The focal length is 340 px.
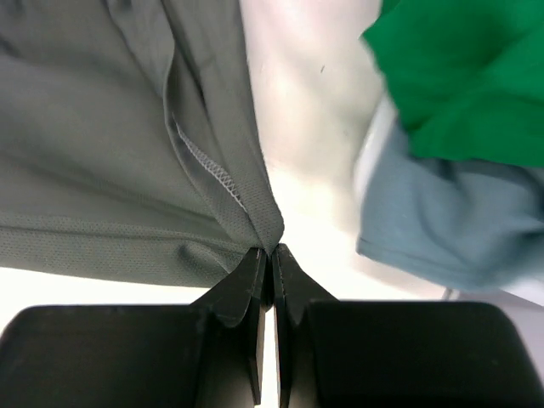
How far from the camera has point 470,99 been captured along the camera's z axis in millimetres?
156

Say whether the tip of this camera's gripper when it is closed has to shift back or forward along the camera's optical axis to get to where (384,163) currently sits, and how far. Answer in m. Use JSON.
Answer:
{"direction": "forward", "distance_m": 0.061}

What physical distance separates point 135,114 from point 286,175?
14.1 cm

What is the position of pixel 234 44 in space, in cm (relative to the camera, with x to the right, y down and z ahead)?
(-2.7, -12.2, 25.8)

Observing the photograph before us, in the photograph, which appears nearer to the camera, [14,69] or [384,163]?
[384,163]

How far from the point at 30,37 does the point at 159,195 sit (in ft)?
0.510

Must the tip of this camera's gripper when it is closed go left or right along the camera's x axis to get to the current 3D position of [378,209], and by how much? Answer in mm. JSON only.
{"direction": "right", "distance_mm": 68}

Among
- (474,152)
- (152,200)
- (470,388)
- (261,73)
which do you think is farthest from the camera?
(261,73)

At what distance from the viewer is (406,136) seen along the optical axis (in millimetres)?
206

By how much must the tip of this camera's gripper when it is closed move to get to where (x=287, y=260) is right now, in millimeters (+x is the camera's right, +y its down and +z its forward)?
(7, 0, -31)

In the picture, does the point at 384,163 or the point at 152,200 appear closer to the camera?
the point at 384,163

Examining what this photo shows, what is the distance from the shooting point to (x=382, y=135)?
21.4cm

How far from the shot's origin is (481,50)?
0.158 m

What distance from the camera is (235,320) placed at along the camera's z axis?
68mm

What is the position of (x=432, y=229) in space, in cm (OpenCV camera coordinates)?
(9.9, 1.6, 20.3)

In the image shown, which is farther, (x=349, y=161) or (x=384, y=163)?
(x=349, y=161)

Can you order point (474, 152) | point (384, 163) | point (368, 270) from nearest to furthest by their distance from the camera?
point (474, 152) < point (384, 163) < point (368, 270)

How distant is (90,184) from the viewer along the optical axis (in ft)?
0.763

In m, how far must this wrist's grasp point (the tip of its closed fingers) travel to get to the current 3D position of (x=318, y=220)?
0.185

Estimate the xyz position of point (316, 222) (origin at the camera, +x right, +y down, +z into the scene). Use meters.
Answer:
(0.046, 0.019, 0.327)

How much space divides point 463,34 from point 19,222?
271 mm

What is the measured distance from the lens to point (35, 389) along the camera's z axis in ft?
0.095

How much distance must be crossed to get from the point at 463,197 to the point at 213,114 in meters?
0.168

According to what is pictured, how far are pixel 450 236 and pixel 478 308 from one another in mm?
186

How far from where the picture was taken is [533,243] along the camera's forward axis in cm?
18.0

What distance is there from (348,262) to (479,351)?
318mm

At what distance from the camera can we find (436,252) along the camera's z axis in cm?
20.8
